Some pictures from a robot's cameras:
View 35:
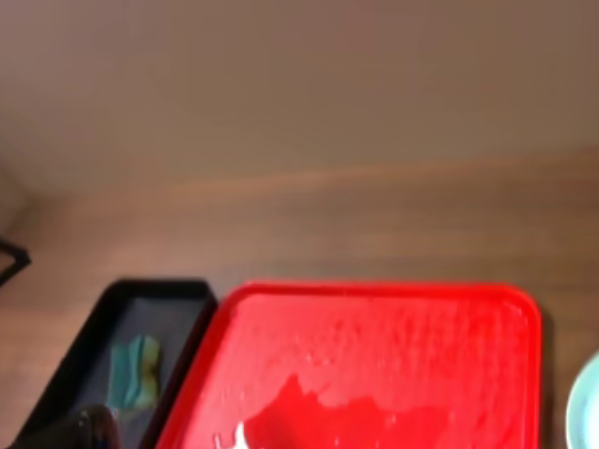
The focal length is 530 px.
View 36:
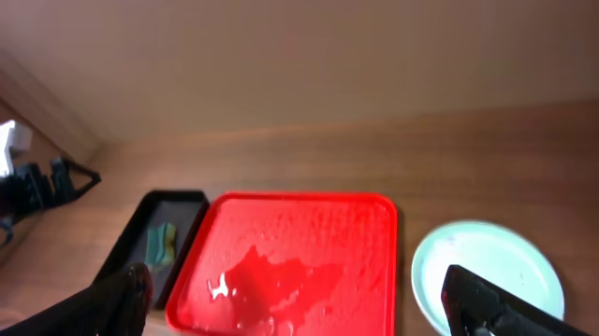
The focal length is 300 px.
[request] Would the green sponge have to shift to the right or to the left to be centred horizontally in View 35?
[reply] right
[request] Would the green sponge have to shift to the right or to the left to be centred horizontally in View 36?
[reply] right
